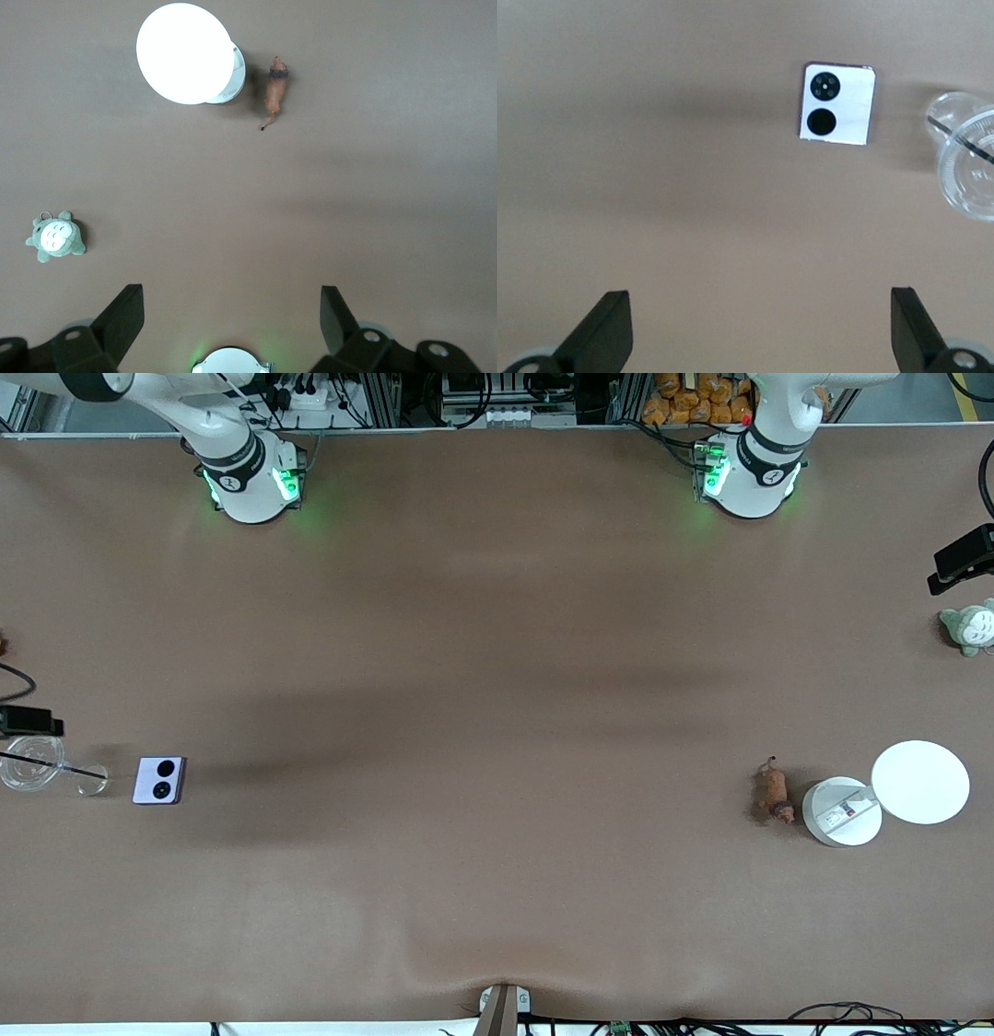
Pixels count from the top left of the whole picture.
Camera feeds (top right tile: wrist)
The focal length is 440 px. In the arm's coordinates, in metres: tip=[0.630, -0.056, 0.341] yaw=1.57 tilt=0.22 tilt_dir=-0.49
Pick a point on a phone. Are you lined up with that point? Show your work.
Phone: at (837, 104)
Spot straight below the gripper: (809, 95)
Error right in the picture ≈ 0.030 m
Error up in the picture ≈ -0.010 m
Picture right, in the arm's axes = (cos(yaw), sin(yaw)) = (cos(1.57), sin(1.57)) = (0.001, 1.000)
Picture up, in the arm's axes = (-sin(yaw), cos(yaw)) = (-1.000, 0.001)
Move = error right × picture right + error up × picture up = 0.030 × (0.001, 1.000) + (-0.010) × (-1.000, 0.001) = (0.010, 0.030) m
Target = tip + move = (0.630, -0.056) + (0.010, 0.030) = (0.640, -0.026) m
Distance to move = √(0.010² + 0.030²) = 0.032 m
Lined up (within 0.02 m)? 0.032 ≥ 0.02, so no
